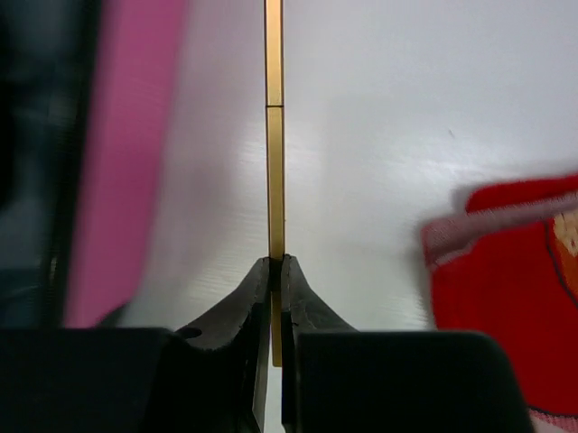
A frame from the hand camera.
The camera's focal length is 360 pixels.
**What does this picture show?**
A black gripper holds a thin gold-coloured stick above a white surface, with a blurry pink and dark object on the left and a red fabric item with a pink edge on the right.

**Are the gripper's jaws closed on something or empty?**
Closed on something

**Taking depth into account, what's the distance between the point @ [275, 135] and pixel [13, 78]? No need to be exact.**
20 cm

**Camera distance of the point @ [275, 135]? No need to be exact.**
12 cm

